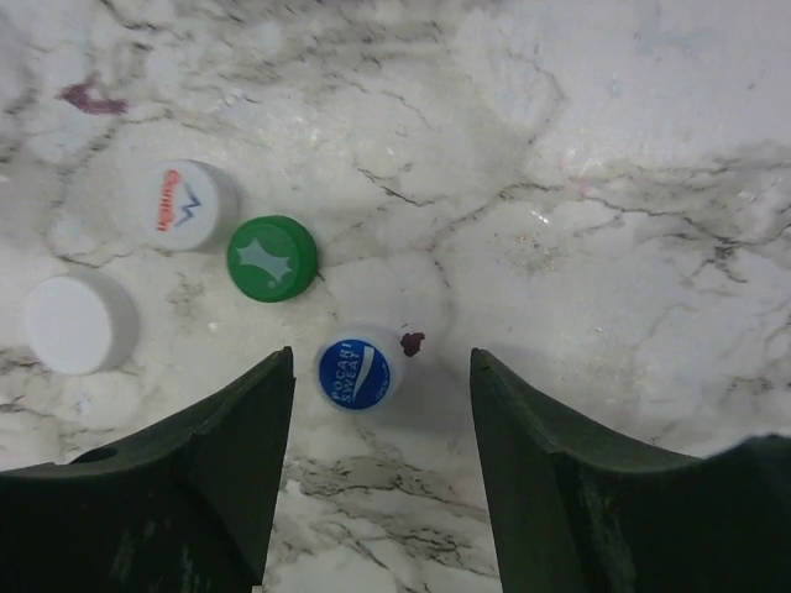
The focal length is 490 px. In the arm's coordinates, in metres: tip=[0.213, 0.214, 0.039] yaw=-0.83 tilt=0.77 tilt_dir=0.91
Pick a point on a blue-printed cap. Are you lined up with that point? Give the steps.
Blue-printed cap: pixel (355, 374)
Spot straight below the gripper: (383, 359)
Gap right in the picture ≈ -0.010 m
Gap up in the picture ≈ -0.005 m
Picture right, in the arm's axes = (cos(yaw), sin(yaw)) = (cos(-0.83), sin(-0.83)) = (0.675, -0.738)
Picture up, in the arm's axes = (-sin(yaw), cos(yaw)) = (0.738, 0.675)
Move = gap right × picture right + gap up × picture up = -0.010 × (0.675, -0.738) + (-0.005) × (0.738, 0.675) = (-0.010, 0.004) m
Goal = tip + move = (0.213, 0.214) + (-0.010, 0.004) = (0.203, 0.218) m
Distance to move = √((-0.010)² + 0.004²) = 0.011 m
Lined up (within 0.02 m)? 0.011 < 0.02, so yes
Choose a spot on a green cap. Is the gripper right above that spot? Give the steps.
Green cap: pixel (273, 258)
Spot straight below the gripper: (383, 359)
Gap right in the picture ≈ -0.038 m
Gap up in the picture ≈ 0.033 m
Picture right, in the arm's axes = (cos(yaw), sin(yaw)) = (cos(-0.83), sin(-0.83)) = (0.675, -0.738)
Picture up, in the arm's axes = (-sin(yaw), cos(yaw)) = (0.738, 0.675)
Move = gap right × picture right + gap up × picture up = -0.038 × (0.675, -0.738) + 0.033 × (0.738, 0.675) = (-0.001, 0.050) m
Goal = tip + move = (0.213, 0.214) + (-0.001, 0.050) = (0.212, 0.264) m
Distance to move = √((-0.001)² + 0.050²) = 0.050 m
Lined up (within 0.02 m)? 0.050 ≥ 0.02, so no
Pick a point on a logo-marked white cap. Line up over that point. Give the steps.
Logo-marked white cap: pixel (187, 204)
Spot straight below the gripper: (383, 359)
Gap right in the picture ≈ -0.067 m
Gap up in the picture ≈ 0.052 m
Picture right, in the arm's axes = (cos(yaw), sin(yaw)) = (cos(-0.83), sin(-0.83)) = (0.675, -0.738)
Picture up, in the arm's axes = (-sin(yaw), cos(yaw)) = (0.738, 0.675)
Move = gap right × picture right + gap up × picture up = -0.067 × (0.675, -0.738) + 0.052 × (0.738, 0.675) = (-0.007, 0.085) m
Goal = tip + move = (0.213, 0.214) + (-0.007, 0.085) = (0.206, 0.299) m
Distance to move = √((-0.007)² + 0.085²) = 0.085 m
Lined up to begin with (within 0.02 m)? 0.085 ≥ 0.02, so no
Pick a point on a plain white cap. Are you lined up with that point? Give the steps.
Plain white cap: pixel (78, 324)
Spot straight below the gripper: (383, 359)
Gap right in the picture ≈ -0.119 m
Gap up in the picture ≈ 0.010 m
Picture right, in the arm's axes = (cos(yaw), sin(yaw)) = (cos(-0.83), sin(-0.83)) = (0.675, -0.738)
Picture up, in the arm's axes = (-sin(yaw), cos(yaw)) = (0.738, 0.675)
Move = gap right × picture right + gap up × picture up = -0.119 × (0.675, -0.738) + 0.010 × (0.738, 0.675) = (-0.073, 0.095) m
Goal = tip + move = (0.213, 0.214) + (-0.073, 0.095) = (0.140, 0.309) m
Distance to move = √((-0.073)² + 0.095²) = 0.120 m
Lined up (within 0.02 m)? 0.120 ≥ 0.02, so no
